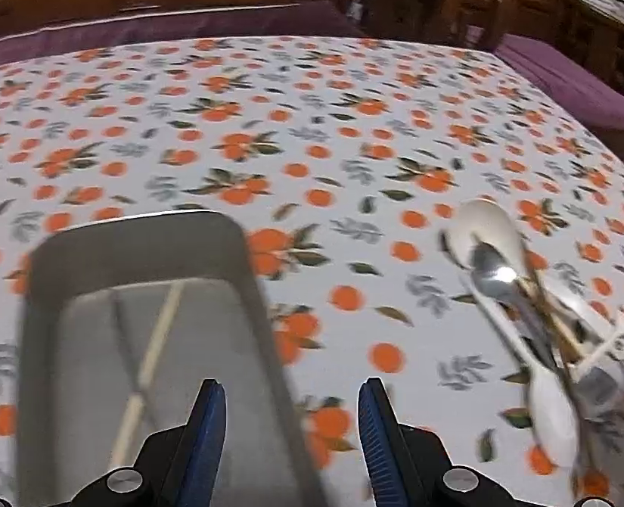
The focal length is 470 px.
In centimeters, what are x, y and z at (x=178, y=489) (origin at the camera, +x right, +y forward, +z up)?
(-2.5, 7.6, -4.4)

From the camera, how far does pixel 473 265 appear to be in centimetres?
32.4

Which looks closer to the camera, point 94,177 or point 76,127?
point 94,177

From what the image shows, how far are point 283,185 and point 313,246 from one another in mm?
72

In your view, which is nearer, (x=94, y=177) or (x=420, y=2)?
(x=94, y=177)

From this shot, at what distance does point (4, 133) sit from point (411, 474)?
0.50 metres

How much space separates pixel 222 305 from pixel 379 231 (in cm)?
13.7

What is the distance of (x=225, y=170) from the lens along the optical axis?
15.04 inches

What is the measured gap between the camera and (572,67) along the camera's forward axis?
115.6 cm

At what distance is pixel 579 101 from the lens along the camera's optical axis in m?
0.95

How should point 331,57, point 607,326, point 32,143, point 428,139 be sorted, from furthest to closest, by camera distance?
point 331,57 > point 428,139 > point 32,143 > point 607,326

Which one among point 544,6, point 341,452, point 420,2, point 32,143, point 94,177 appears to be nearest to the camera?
point 341,452

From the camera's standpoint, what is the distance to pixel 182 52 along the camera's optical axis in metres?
0.57

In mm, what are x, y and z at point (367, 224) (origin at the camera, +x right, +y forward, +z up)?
(42, 354, 22)

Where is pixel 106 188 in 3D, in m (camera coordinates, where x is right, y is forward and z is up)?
(-0.166, 0.349, 0.054)

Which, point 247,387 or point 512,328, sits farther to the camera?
point 512,328

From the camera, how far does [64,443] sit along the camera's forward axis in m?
0.20

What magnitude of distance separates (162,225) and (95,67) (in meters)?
0.40

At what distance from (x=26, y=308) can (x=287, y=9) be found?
3.799ft

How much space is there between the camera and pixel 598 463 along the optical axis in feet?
0.74

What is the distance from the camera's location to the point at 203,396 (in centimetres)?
11.3

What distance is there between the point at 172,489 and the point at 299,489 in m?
0.15

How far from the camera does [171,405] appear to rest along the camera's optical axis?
8.91 inches
